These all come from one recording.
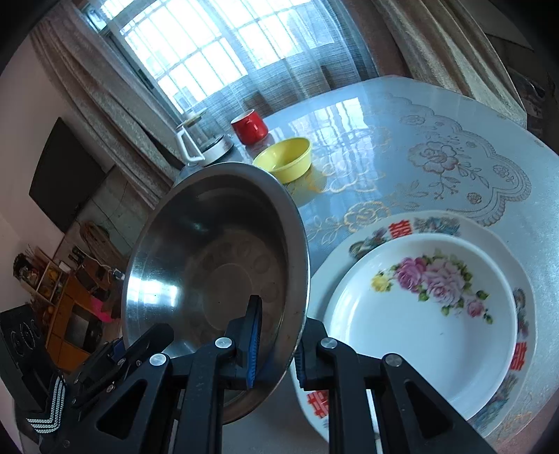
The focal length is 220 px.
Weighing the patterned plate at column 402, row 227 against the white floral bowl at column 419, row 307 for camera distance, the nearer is the white floral bowl.
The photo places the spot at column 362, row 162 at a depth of 306 mm.
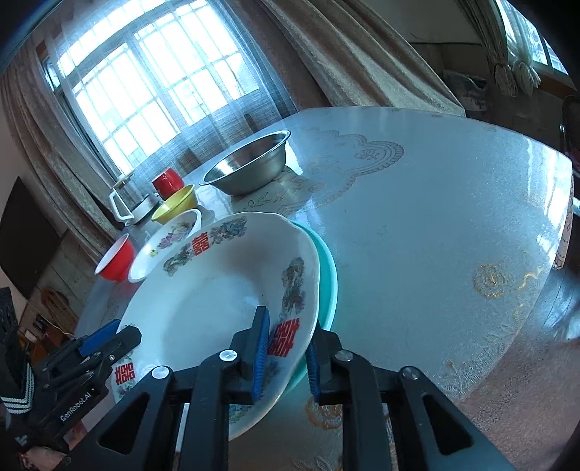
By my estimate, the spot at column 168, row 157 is 982 mm from the camera.
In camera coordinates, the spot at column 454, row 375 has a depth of 78 mm.
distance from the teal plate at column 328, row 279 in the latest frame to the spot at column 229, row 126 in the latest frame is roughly 1130 mm
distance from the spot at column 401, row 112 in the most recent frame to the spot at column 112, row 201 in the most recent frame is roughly 853 mm
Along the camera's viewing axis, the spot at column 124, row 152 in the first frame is 916 mm out.
